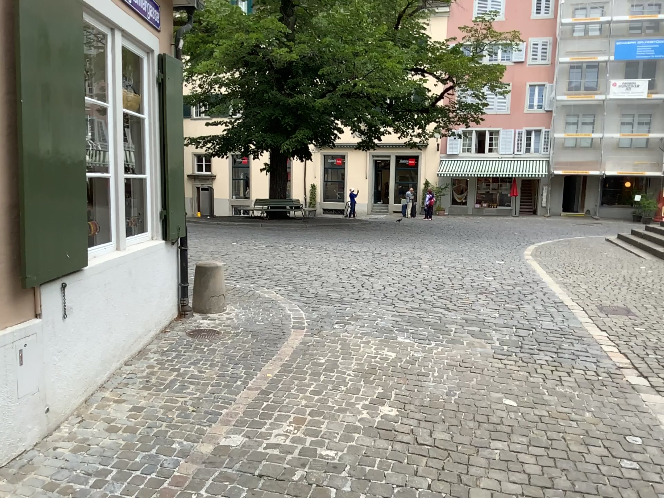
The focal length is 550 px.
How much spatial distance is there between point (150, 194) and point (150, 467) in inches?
95.7

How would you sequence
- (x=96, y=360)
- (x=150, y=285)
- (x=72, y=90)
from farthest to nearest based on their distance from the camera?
(x=150, y=285), (x=96, y=360), (x=72, y=90)

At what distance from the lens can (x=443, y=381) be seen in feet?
13.3

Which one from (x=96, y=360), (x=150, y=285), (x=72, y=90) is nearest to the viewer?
(x=72, y=90)

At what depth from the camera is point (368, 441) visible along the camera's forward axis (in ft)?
10.0

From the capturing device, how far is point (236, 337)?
473 centimetres

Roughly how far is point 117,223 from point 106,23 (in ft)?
4.35

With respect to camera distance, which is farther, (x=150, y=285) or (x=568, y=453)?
(x=150, y=285)

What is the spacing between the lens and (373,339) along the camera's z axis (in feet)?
16.3

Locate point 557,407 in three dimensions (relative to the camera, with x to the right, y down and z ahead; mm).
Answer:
(1551, 1060, 3701)

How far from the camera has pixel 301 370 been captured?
13.4ft

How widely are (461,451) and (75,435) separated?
2040 mm

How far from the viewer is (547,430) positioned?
3.32 metres

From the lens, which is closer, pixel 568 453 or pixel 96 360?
pixel 568 453

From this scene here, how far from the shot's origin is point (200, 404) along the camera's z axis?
3.37 metres

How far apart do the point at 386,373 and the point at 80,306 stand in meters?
2.20

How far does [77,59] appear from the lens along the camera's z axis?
289 cm

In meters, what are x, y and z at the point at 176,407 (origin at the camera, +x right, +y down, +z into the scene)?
(-0.90, 0.94, 3.30)

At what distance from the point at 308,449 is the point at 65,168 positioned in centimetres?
194

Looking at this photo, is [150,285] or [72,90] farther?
[150,285]

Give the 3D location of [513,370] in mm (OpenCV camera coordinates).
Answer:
(1486, 967, 4383)

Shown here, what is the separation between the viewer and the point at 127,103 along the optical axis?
3975 mm

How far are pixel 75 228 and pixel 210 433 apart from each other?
1.35 m
